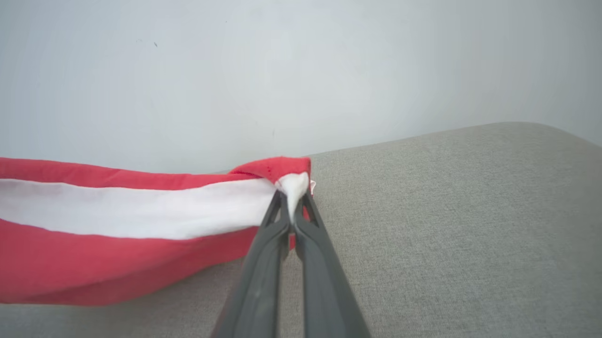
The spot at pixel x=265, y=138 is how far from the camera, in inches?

22.2 in

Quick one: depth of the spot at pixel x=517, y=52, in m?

0.418 m

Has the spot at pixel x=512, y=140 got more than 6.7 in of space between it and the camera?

Yes

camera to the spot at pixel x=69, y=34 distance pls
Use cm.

48.2 cm

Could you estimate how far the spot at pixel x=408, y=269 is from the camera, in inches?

7.3 in

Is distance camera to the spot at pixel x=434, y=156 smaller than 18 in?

Yes

